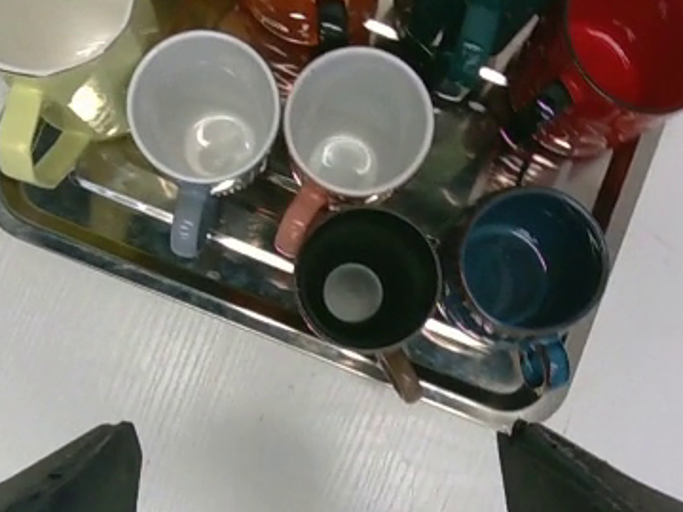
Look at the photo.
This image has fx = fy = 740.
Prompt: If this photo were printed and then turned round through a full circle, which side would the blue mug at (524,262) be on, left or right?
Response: right

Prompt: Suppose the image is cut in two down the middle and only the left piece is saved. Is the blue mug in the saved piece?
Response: no

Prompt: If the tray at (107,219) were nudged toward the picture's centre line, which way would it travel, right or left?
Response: right

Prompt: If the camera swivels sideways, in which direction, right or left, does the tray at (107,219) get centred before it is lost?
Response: left

